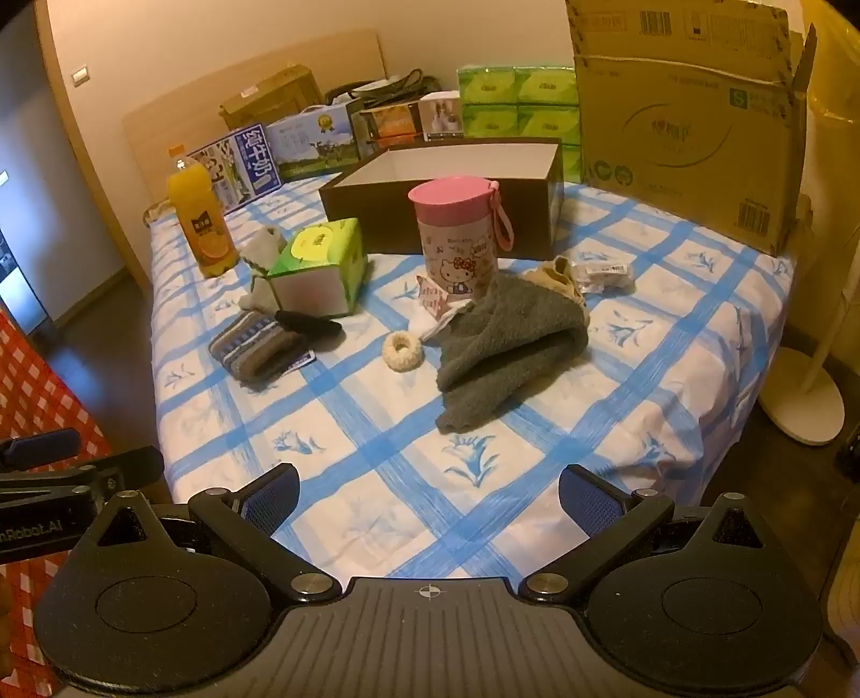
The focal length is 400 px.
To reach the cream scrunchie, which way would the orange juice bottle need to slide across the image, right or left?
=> Right
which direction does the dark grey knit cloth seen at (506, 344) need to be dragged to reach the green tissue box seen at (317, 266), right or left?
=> Left
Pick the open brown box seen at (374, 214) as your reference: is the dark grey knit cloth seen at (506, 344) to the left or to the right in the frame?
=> Right
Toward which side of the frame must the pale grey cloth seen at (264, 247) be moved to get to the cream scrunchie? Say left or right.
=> Right
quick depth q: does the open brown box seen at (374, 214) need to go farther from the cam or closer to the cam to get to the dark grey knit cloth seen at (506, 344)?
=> Closer
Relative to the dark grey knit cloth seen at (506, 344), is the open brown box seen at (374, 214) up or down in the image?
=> Up
